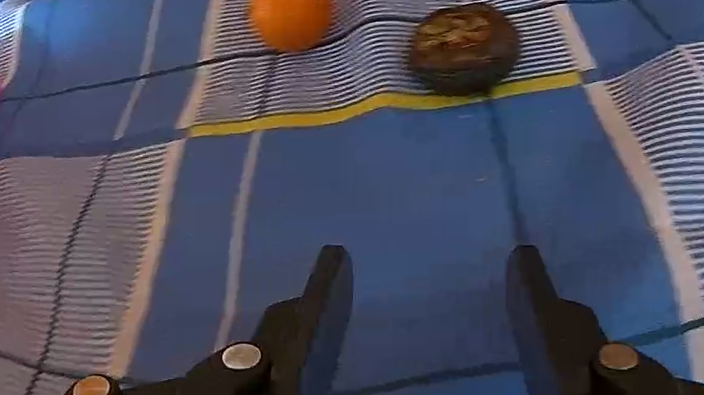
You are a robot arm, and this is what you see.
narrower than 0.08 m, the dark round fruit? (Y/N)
Y
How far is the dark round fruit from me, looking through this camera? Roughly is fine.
Around 0.19 m
